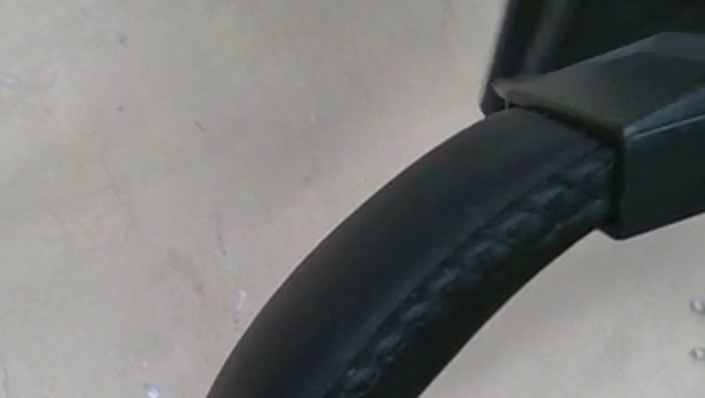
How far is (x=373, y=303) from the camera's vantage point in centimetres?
7.8

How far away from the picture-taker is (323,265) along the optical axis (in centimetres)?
8.7

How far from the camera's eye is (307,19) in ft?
1.32

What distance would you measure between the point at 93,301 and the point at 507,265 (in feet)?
0.99

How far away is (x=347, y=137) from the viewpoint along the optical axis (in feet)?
1.28

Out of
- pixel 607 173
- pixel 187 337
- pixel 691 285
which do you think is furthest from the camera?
pixel 691 285

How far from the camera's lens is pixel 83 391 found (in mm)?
342

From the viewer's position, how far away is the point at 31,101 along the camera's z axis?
37.0 cm

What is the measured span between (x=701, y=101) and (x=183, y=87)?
32.6 centimetres

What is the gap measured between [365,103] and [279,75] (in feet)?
0.13

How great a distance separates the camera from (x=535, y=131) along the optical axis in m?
0.08

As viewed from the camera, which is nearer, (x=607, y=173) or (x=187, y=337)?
(x=607, y=173)

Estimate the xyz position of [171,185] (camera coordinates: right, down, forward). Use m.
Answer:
(-0.079, -0.006, 0.371)

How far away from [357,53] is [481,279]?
33.3 cm

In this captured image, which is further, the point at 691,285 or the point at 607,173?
the point at 691,285

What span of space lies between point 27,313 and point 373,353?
30.5cm

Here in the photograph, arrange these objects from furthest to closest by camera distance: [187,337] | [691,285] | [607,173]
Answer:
[691,285], [187,337], [607,173]

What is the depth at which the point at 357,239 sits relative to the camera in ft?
0.28

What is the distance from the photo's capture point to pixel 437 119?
1.315 feet

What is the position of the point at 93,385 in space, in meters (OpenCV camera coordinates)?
(-0.108, 0.077, 0.344)

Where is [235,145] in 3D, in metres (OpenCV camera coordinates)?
(-0.052, -0.023, 0.381)
